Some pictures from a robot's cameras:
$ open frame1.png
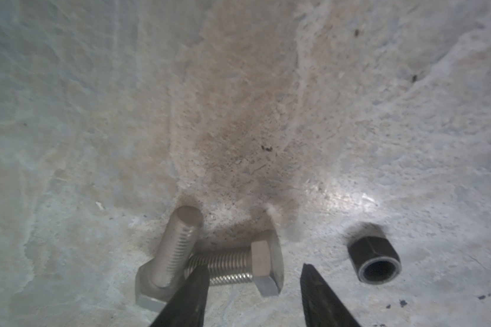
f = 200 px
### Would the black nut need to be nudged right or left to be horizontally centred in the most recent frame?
Left.

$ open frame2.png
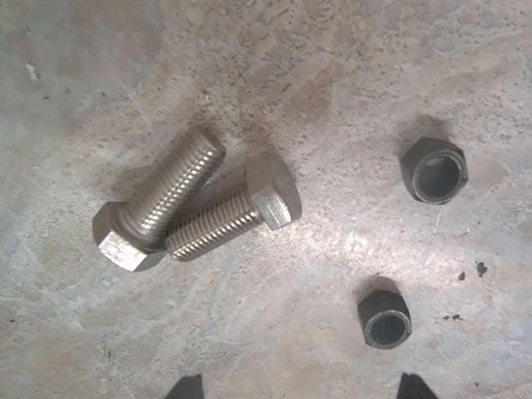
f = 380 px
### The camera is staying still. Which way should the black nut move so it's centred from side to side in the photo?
Left.

